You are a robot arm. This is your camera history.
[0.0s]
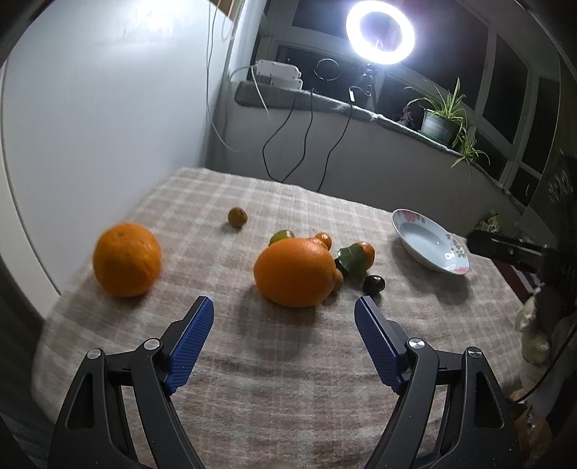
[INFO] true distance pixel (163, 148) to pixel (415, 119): 145 cm
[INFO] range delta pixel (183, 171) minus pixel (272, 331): 21 cm
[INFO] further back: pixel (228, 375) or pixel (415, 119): pixel (415, 119)
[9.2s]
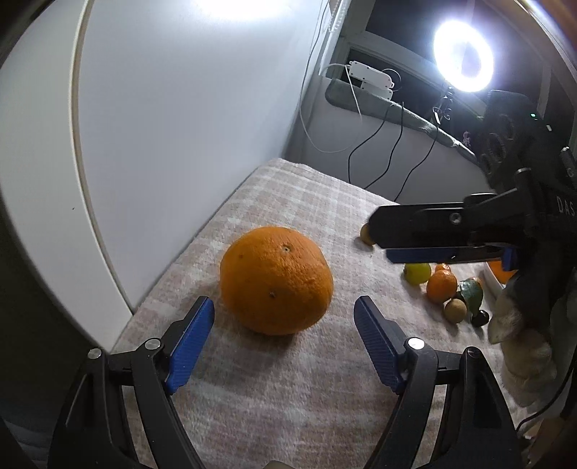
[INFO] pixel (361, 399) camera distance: 11 cm
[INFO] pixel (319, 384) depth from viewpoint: 12 cm
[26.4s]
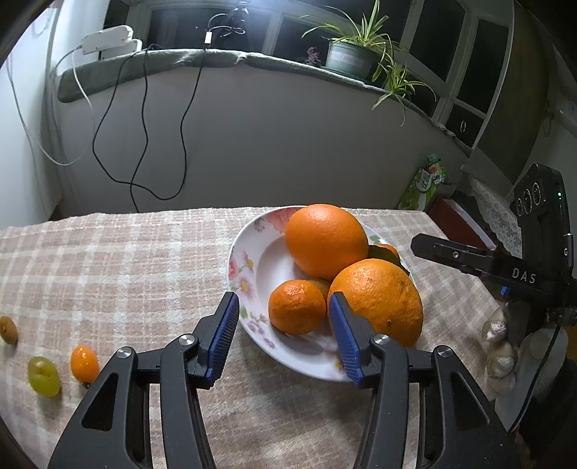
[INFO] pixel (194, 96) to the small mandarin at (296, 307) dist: 44 cm
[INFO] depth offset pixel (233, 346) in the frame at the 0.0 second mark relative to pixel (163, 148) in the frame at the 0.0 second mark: -19 cm
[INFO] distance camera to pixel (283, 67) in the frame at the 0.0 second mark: 51 cm
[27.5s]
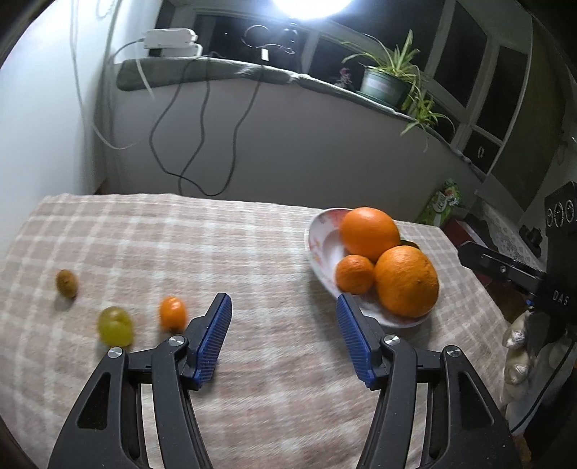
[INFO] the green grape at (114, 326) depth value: 12 cm
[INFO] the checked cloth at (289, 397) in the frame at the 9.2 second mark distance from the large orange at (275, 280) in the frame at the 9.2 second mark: 7 cm
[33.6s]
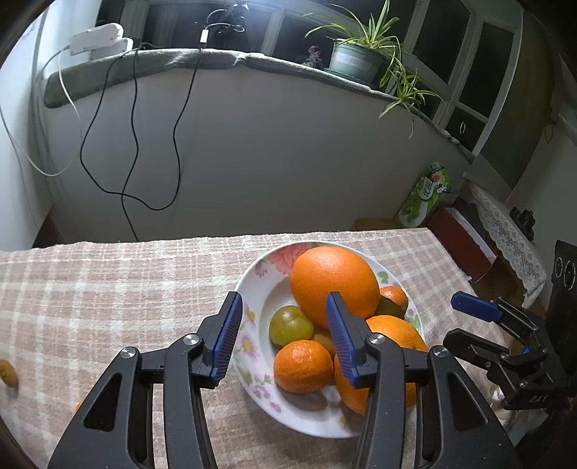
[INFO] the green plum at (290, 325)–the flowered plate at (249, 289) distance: 4 cm
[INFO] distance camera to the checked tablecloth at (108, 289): 15 cm
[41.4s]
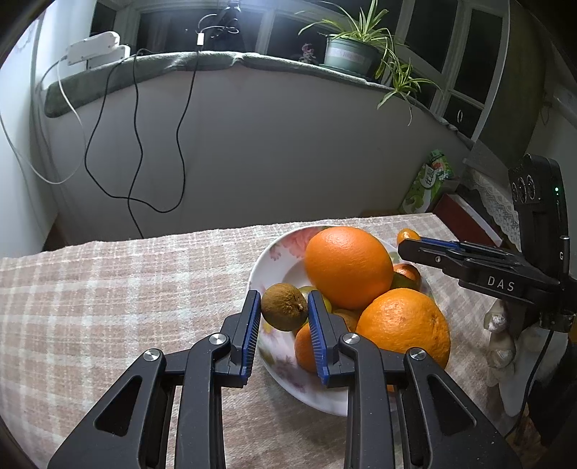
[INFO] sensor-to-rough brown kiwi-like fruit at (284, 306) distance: 11 cm
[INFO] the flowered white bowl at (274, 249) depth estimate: 19 cm
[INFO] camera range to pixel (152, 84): 28 cm
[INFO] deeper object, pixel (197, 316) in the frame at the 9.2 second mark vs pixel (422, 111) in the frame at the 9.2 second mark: pixel (422, 111) in the frame at the 9.2 second mark
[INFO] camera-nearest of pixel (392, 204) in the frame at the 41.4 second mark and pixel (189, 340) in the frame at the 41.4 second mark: pixel (189, 340) in the frame at the 41.4 second mark
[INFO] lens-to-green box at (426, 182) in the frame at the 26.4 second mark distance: 71 cm
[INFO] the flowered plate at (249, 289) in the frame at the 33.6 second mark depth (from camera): 17 cm
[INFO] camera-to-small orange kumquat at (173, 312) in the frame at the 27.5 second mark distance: 15 cm
